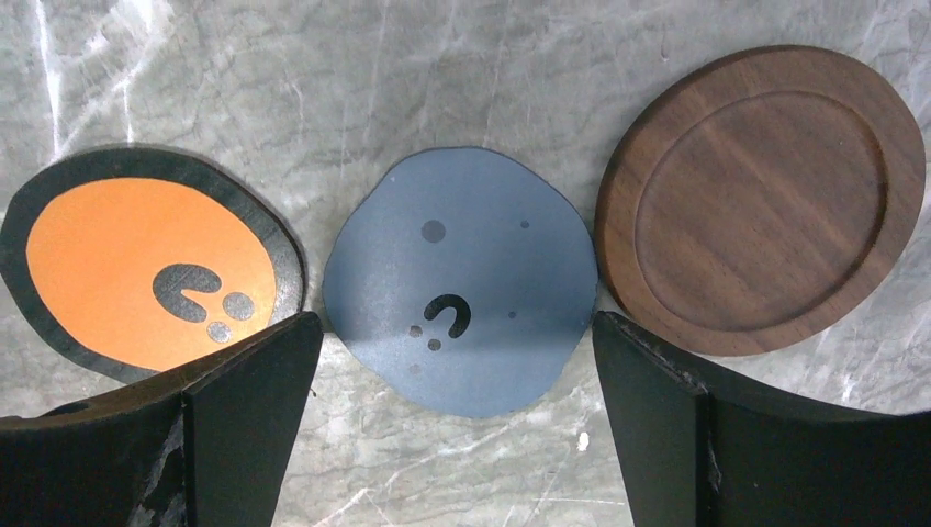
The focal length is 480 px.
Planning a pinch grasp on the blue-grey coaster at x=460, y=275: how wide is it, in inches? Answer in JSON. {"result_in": 3.2}
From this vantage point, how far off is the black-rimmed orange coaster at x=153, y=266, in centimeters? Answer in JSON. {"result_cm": 14.4}
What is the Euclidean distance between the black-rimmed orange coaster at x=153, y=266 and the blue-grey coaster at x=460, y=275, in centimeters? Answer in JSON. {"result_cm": 9.4}
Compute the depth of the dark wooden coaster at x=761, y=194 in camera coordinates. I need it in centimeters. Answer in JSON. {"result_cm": 13.4}
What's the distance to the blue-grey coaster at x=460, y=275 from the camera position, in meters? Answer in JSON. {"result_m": 0.145}
